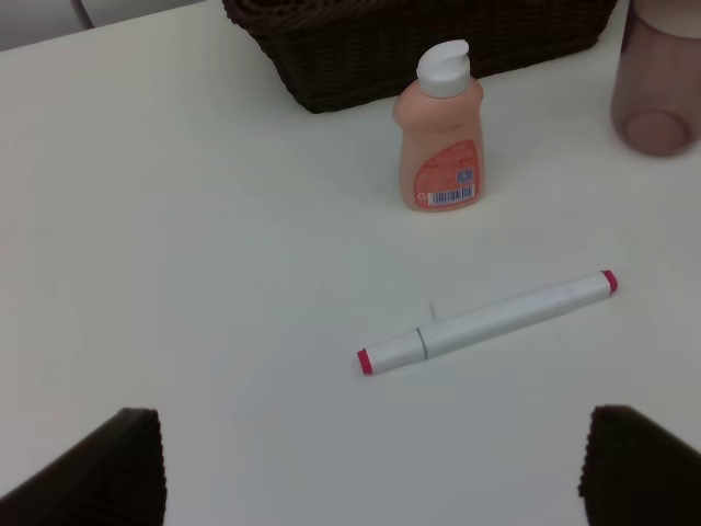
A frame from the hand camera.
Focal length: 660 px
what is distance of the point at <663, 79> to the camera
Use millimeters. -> 399
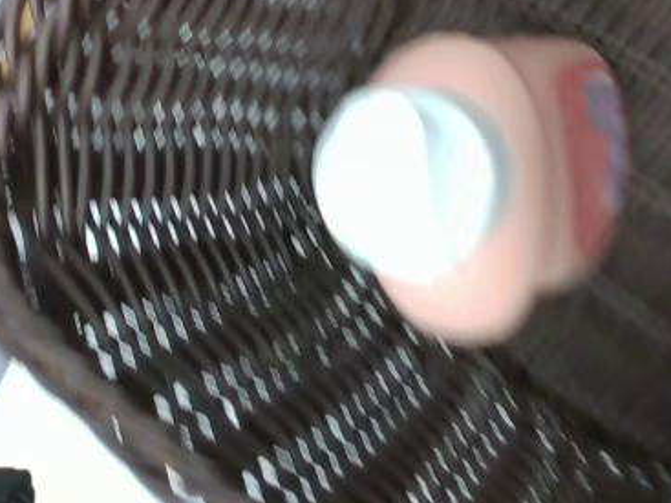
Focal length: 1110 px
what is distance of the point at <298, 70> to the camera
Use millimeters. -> 272
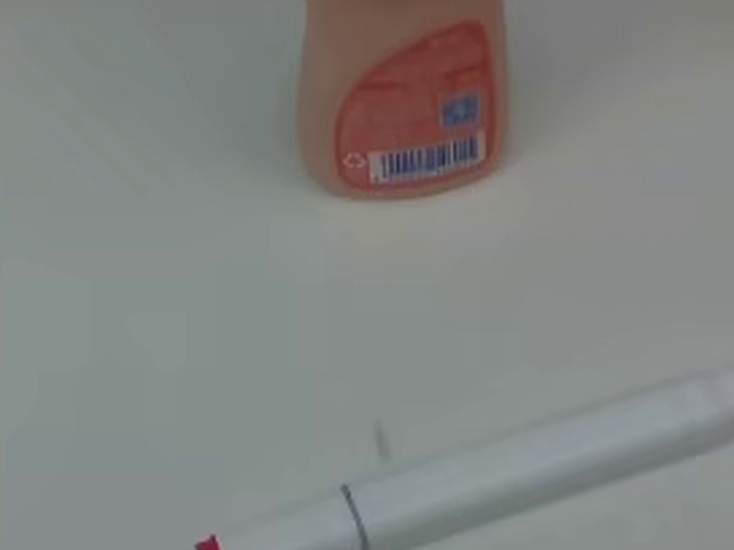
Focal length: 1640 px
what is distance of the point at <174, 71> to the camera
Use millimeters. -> 479
